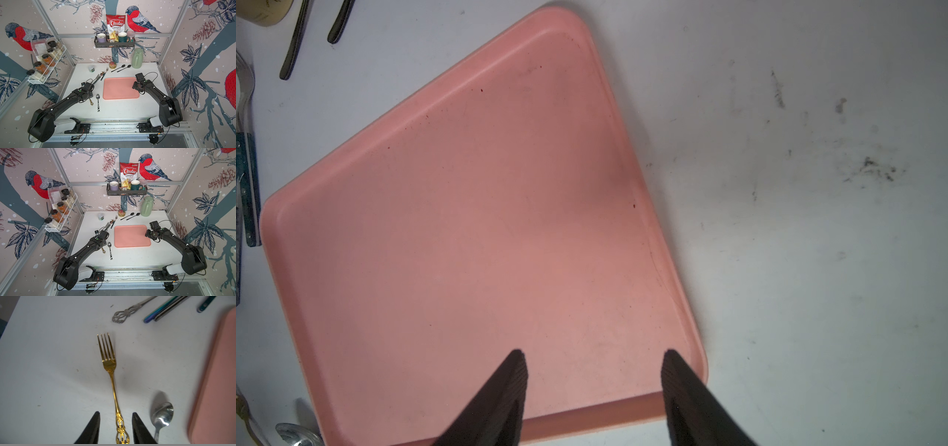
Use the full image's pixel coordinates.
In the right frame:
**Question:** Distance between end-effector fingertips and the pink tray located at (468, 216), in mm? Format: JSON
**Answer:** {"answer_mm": 162}

